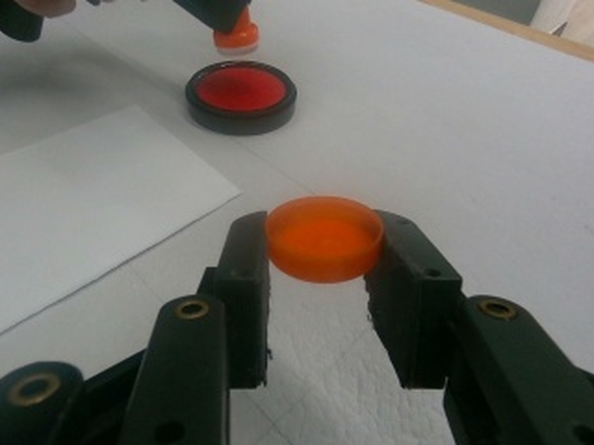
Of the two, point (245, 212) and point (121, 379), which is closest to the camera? Point (121, 379)
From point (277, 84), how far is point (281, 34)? ~0.11 m
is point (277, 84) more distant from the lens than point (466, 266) Yes
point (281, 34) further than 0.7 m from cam No
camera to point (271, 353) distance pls ~0.15 m
